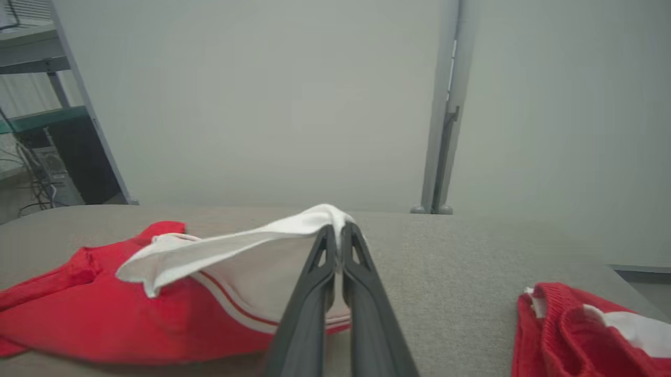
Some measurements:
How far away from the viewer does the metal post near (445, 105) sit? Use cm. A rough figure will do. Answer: It's 61 centimetres away.
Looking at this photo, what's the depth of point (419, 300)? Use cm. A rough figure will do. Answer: 26 centimetres from the camera.
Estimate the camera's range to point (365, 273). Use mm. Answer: Estimated at 77 millimetres.
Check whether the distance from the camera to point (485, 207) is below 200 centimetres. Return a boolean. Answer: true
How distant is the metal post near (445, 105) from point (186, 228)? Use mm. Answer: Somewhere around 599 millimetres.
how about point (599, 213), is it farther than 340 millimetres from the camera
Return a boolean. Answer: true
